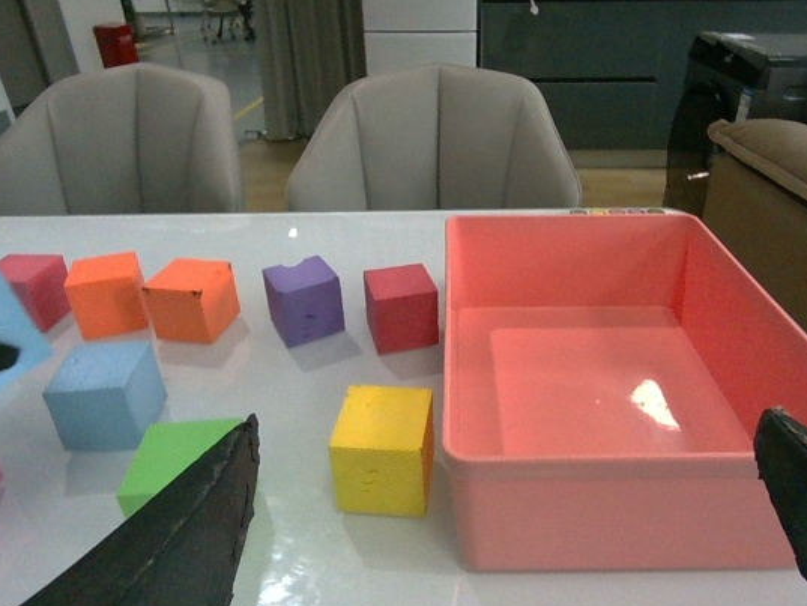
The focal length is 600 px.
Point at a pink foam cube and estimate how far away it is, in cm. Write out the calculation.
Position in the image: (33, 274)
Endpoints: (23, 254), (65, 314)
Apparent size = sqrt((65 - 23)^2 + (314 - 254)^2) = 73 px
Real size ≈ 7.6 cm
Distance from the camera = focal length * real size / apparent size = 600 * 7.6 / 73 = 62.5 cm
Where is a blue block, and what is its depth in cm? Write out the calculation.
Position in the image: (104, 397)
Endpoints: (44, 396), (166, 396)
Apparent size = 166 - 44 = 122 px
Real size ≈ 9.3 cm
Distance from the camera = focal length * real size / apparent size = 600 * 9.3 / 122 = 45.7 cm
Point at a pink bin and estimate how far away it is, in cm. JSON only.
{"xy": [618, 355], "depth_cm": 55.8}
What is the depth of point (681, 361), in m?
0.55
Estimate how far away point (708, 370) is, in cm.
53.2
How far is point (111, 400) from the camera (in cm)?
43.9
